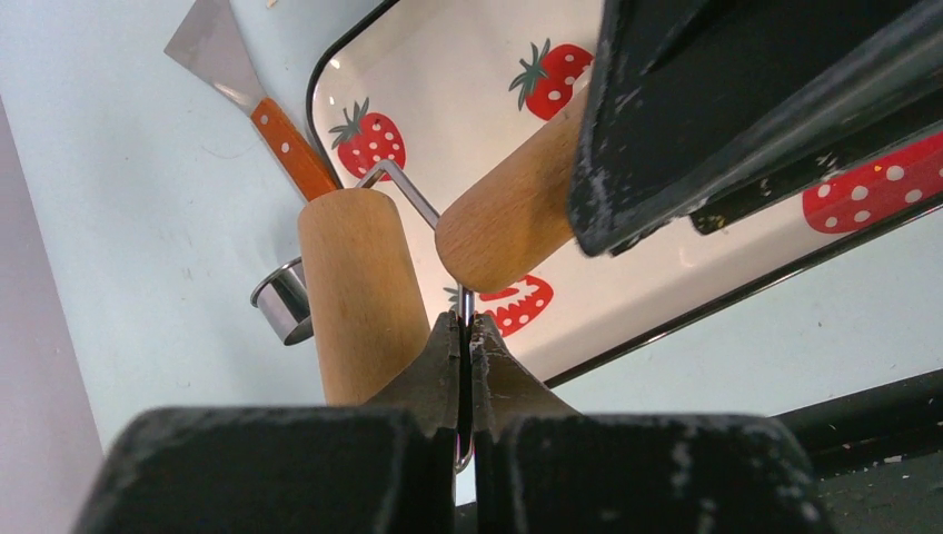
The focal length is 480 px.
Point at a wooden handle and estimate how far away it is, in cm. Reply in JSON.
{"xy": [368, 310], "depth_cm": 15.5}
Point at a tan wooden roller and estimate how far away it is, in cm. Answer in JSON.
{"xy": [502, 228], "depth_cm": 11.9}
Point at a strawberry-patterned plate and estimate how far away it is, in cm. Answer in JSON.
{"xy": [440, 83], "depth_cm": 31.3}
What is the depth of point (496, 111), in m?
0.30
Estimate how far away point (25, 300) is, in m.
0.47
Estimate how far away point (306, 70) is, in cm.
35.5
